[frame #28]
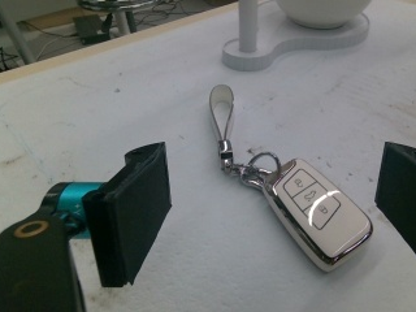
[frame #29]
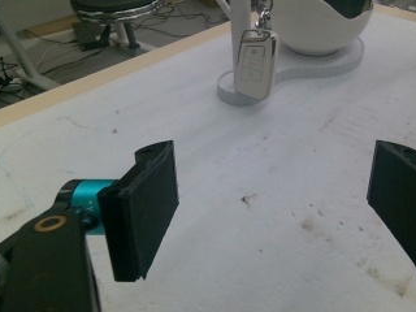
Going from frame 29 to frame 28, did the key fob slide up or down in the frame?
down
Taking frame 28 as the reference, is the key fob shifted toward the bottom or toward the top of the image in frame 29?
toward the top
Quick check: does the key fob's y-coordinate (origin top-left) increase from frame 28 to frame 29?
no
